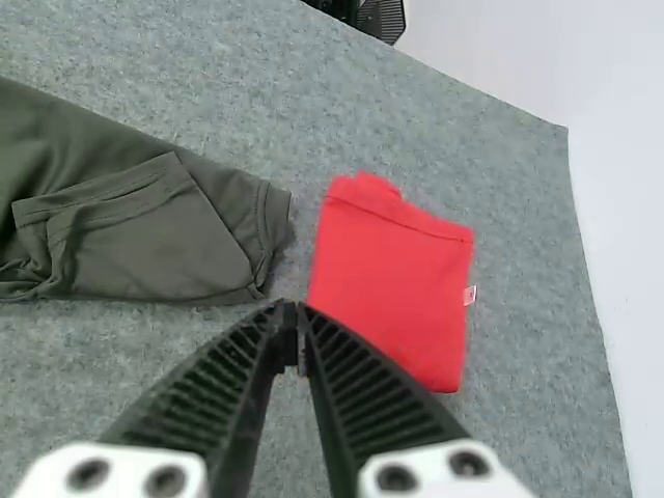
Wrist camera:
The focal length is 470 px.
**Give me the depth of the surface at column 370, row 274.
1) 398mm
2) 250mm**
1)

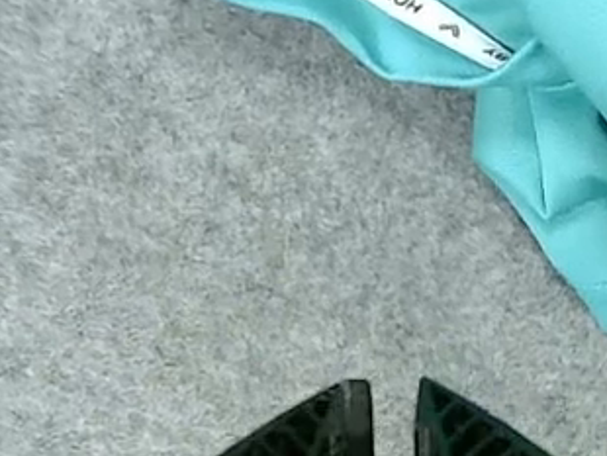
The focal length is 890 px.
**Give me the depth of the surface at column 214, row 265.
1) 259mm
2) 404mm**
1)

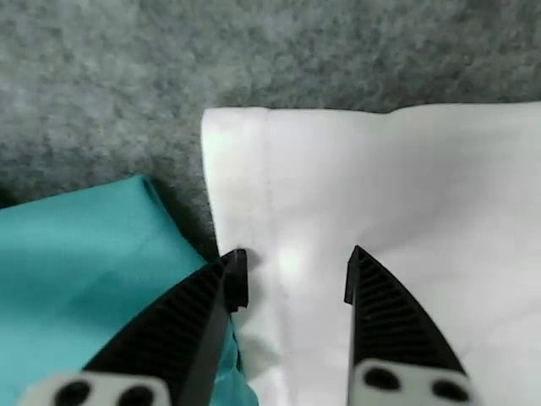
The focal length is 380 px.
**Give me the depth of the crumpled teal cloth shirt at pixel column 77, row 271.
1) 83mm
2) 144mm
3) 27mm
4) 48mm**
2)

